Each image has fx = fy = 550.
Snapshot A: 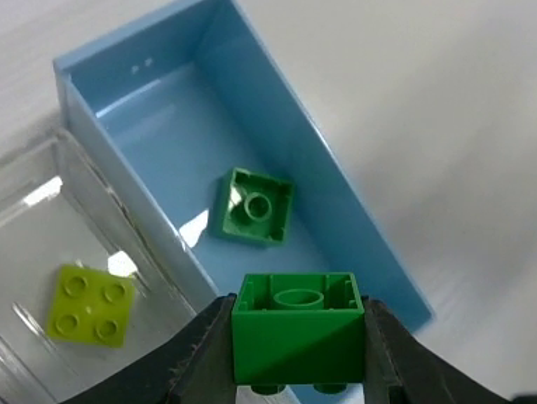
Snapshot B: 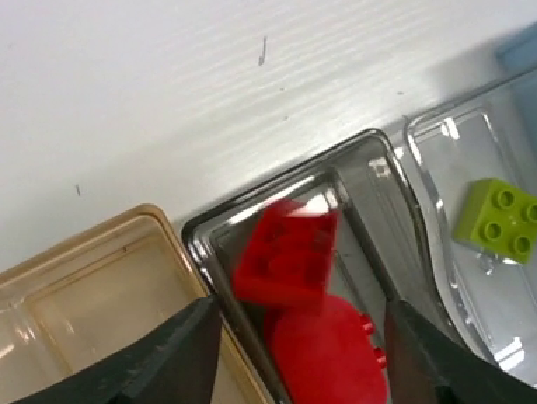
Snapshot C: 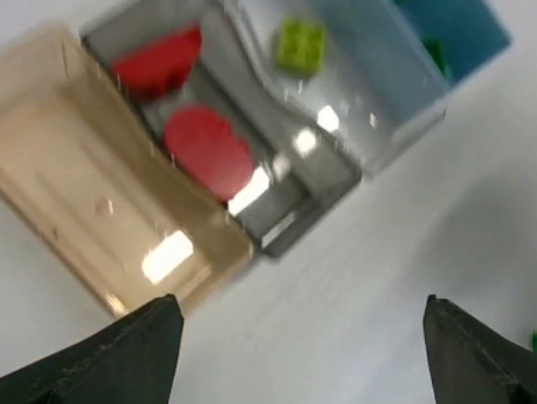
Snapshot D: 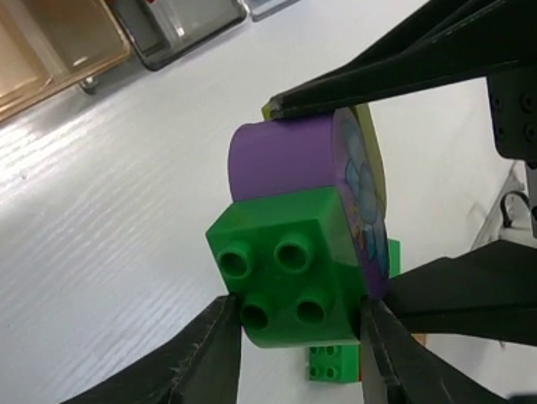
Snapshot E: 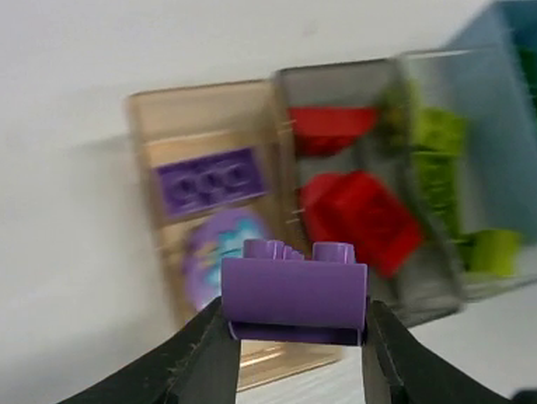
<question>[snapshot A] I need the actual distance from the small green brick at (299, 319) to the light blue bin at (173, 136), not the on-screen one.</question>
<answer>I get 0.171 meters.</answer>
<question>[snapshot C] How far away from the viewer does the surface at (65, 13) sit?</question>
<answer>It's roughly 0.370 meters from the lens.</answer>
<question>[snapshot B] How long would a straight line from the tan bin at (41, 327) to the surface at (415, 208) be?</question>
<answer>0.164 meters or so.</answer>
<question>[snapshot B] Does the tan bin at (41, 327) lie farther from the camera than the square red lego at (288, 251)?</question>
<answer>yes</answer>
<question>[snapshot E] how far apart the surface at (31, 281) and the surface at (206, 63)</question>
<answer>That's roughly 0.174 meters.</answer>
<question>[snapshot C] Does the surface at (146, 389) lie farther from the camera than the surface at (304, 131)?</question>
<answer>no</answer>
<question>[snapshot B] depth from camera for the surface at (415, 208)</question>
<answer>I'd estimate 0.196 meters.</answer>
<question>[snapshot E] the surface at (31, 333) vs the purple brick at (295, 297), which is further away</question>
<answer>The surface at (31, 333) is more distant.</answer>
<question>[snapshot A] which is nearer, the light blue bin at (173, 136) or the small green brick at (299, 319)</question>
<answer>The small green brick is nearer.</answer>
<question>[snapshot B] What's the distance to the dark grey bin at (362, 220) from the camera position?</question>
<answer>Close to 0.258 meters.</answer>
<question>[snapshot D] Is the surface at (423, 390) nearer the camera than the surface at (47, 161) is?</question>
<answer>yes</answer>
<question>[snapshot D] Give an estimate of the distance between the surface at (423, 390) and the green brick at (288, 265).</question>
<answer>Around 0.061 meters.</answer>
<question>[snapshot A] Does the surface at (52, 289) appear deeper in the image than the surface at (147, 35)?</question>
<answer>yes</answer>
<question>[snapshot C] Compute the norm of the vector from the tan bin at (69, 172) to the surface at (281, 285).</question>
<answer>~0.151 meters</answer>
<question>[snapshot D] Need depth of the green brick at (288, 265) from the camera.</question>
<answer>Around 0.136 meters.</answer>
